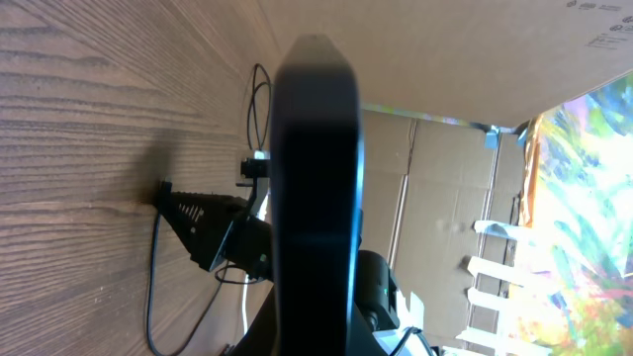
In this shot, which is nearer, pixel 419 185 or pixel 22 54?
pixel 22 54

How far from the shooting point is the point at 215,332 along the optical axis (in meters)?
0.672

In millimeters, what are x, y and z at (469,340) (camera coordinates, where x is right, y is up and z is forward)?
(549, -587, 1153)

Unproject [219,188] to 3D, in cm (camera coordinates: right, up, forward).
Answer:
(-17.2, -1.7, 56.1)

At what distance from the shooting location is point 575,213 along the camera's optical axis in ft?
3.760

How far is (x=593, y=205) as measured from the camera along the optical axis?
1144 millimetres

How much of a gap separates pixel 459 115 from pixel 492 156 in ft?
0.666

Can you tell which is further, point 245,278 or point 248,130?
point 245,278

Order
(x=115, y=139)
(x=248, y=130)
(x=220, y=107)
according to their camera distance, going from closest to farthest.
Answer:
(x=115, y=139) < (x=220, y=107) < (x=248, y=130)

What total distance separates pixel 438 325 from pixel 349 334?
128.5cm

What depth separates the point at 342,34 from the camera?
2.273 ft

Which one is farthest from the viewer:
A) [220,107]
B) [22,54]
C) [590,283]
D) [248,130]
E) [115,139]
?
[590,283]

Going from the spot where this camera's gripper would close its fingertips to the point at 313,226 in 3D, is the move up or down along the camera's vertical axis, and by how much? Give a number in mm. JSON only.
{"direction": "up", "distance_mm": 26}

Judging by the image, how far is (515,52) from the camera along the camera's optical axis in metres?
0.664

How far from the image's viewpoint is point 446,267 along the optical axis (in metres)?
1.165

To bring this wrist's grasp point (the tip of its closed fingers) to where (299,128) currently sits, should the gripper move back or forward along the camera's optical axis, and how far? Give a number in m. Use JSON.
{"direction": "back", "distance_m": 0.048}

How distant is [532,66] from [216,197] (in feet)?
2.437

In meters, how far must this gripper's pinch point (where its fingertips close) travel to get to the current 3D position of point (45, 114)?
0.236

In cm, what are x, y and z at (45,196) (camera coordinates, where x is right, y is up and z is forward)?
(-19.6, -1.3, 22.9)

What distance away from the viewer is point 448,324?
3.800ft

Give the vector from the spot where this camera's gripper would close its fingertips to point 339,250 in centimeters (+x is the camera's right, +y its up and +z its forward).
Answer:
(0.5, 2.2, -4.1)

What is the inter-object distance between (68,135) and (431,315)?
1.224 metres

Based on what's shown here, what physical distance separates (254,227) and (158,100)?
0.171m

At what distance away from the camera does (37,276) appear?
234 mm

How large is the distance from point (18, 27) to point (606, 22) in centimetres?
75.7

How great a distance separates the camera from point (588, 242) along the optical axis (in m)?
1.140

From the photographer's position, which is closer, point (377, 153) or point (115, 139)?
point (115, 139)
